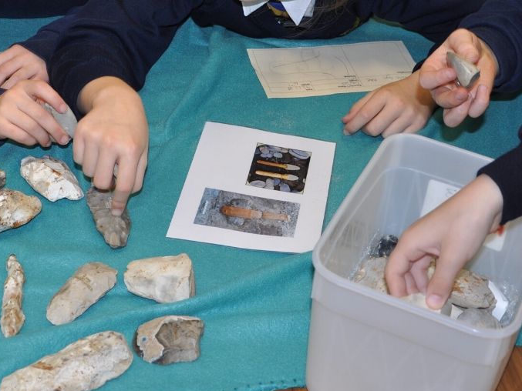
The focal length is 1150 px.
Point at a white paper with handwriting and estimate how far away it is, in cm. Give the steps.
Location: (329, 68)
Opposite edges: (257, 73), (414, 62)
Size in the image = √((414 − 257)² + (73 − 62)²) = 157 px
True size ≈ 19.4 cm
Distance = focal length × true size / size in the image = 1150 × 19.4 / 157 = 142.1 cm
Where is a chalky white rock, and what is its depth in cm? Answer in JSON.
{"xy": [66, 372], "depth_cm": 103.2}
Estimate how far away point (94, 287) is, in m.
1.104
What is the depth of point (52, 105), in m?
1.233
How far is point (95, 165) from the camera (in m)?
1.166
